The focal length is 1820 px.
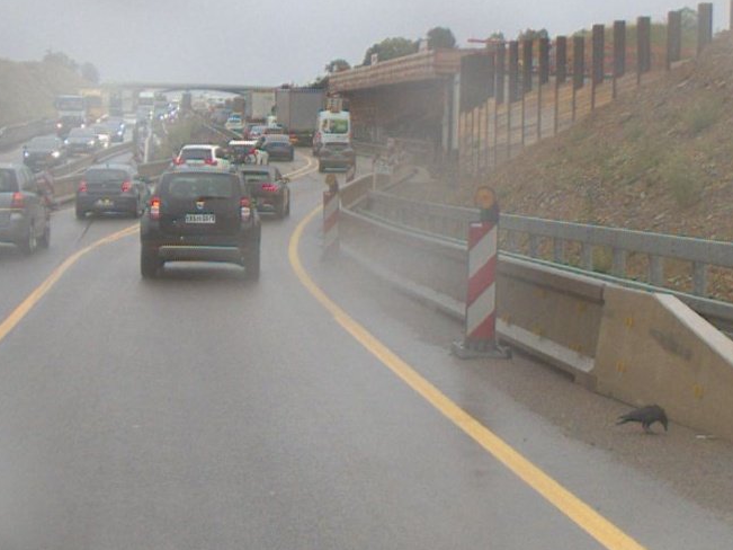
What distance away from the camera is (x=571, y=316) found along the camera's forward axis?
1671cm

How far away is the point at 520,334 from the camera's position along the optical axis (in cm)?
1678

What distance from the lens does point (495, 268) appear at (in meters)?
16.8

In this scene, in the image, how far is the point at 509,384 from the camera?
16.8 m

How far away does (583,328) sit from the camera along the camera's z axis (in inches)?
659

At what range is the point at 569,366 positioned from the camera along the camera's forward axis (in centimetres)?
1673

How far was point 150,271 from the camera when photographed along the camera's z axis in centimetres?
2630

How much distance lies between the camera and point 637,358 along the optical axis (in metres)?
13.6
